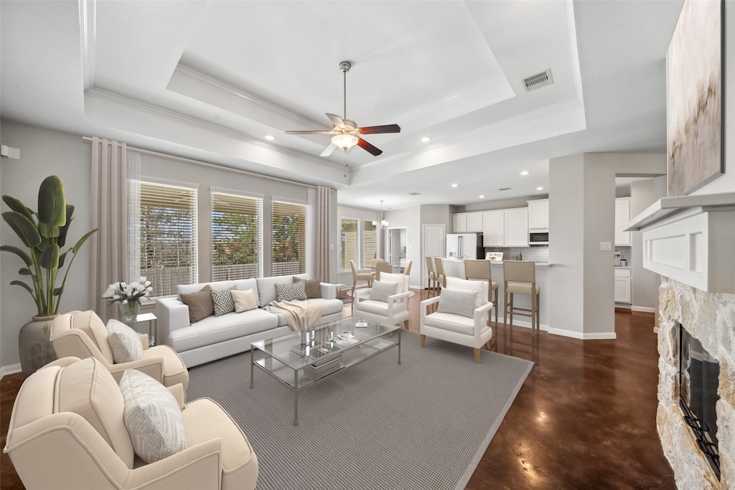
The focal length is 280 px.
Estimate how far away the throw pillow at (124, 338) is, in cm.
190.6
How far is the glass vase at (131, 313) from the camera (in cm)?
298.8
